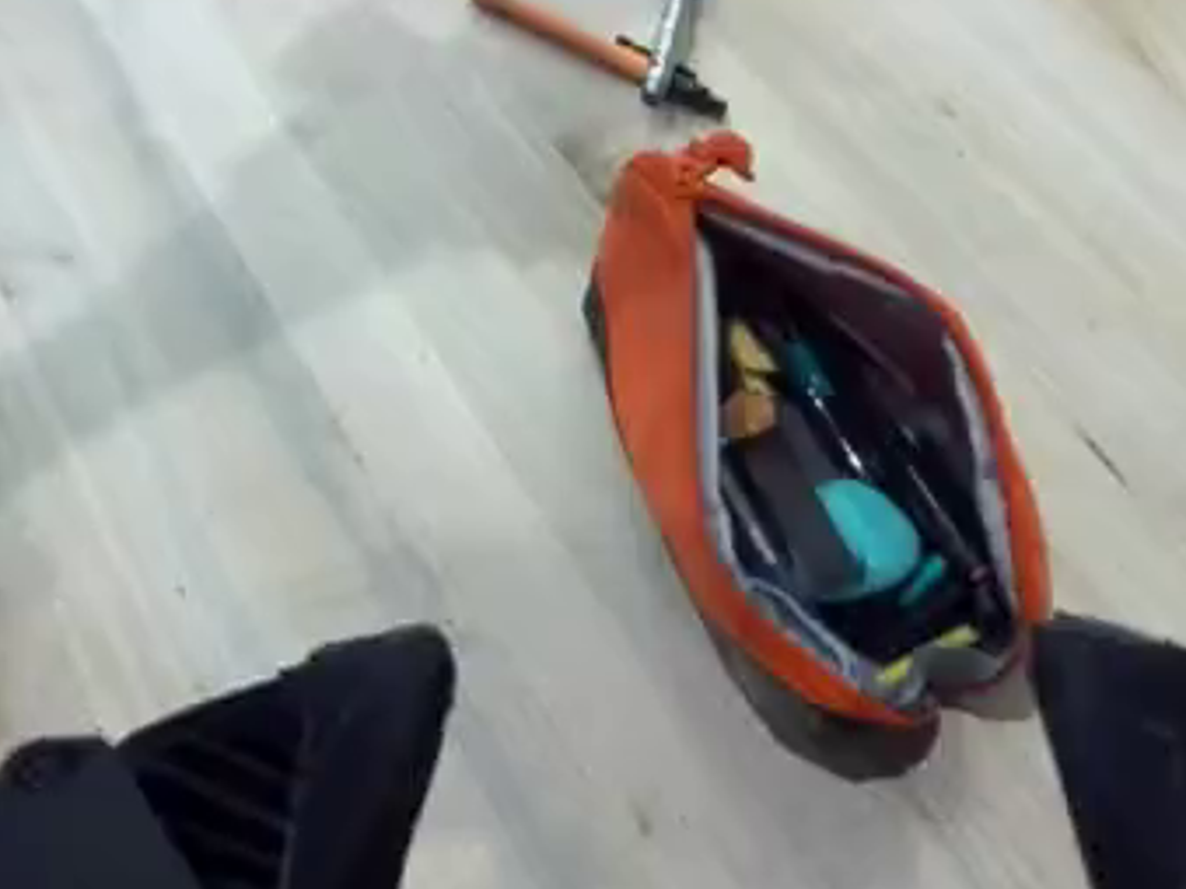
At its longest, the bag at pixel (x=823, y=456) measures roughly 0.20 m.
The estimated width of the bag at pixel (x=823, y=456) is 0.11 m.
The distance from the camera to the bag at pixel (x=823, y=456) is 0.44 m.
